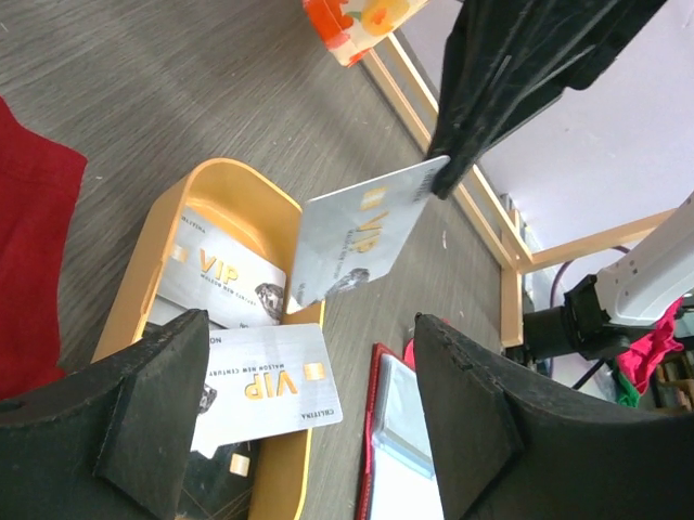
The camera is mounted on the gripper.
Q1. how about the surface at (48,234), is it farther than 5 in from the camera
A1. yes

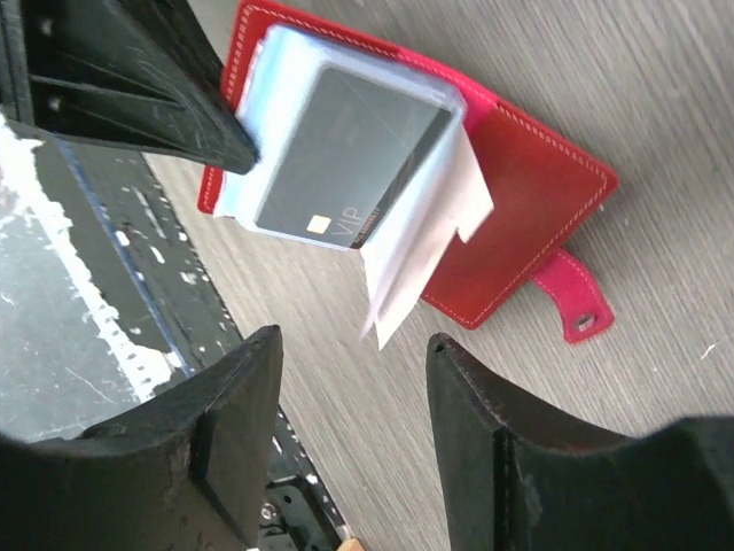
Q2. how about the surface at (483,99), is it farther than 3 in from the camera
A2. yes

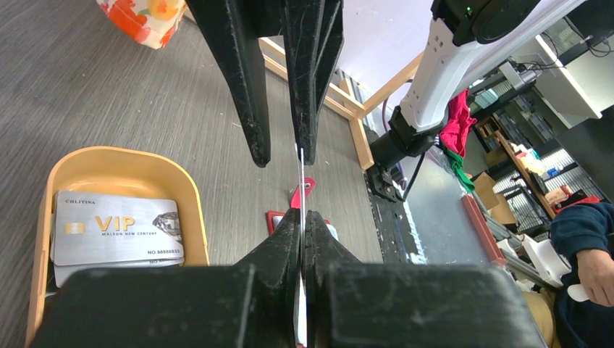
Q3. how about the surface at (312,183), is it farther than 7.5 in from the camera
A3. yes

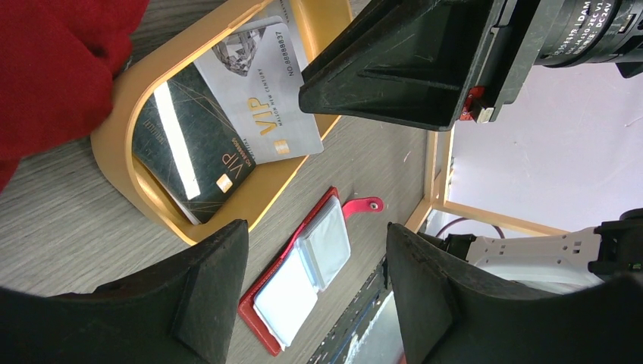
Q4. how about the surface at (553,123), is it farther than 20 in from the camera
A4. yes

